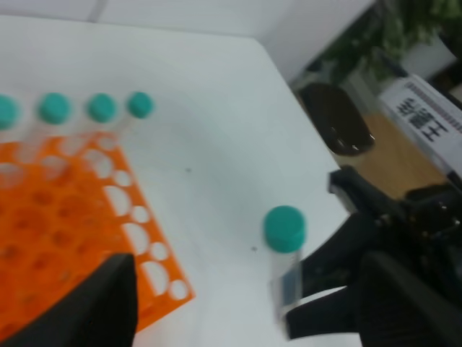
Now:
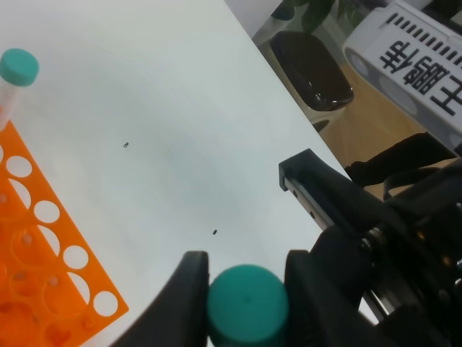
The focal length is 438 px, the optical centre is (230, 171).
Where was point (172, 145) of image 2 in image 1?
[223, 173]
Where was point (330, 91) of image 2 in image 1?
[352, 137]
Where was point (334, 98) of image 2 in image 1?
[355, 144]
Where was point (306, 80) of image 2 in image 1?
[331, 127]
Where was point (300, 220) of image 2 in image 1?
hidden
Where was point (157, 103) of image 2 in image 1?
[212, 138]
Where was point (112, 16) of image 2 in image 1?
[179, 64]
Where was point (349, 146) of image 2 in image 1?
hidden
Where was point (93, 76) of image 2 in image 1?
[164, 112]
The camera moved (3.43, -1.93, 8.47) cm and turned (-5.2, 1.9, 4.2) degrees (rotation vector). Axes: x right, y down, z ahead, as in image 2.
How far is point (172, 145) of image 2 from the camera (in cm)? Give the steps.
In image 1: (223, 173)
Lens distortion: small
With the camera's turn undone = (223, 173) rotated by (5.2, -1.9, -4.2) degrees = (207, 134)
Shift in x = 207 − 172 = 35 px
Pixels from centre = 207 − 230 = -23 px
Depth = (focal length × move right − pixels from centre × move ahead) / shift = (438 × 3.43 − (-23) × 8.47) / 35 = (1502.34 − (-194.81)) / 35 = 1697.15 / 35 = 48.5 cm
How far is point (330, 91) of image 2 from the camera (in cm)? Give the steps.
In image 1: (352, 137)
Lens distortion: small
With the camera's turn undone = (352, 137) rotated by (5.2, -1.9, -4.2) degrees = (334, 89)
Shift in x = 334 − 330 = 4 px, too small to triangulate
Depth ≈ 134.4 cm
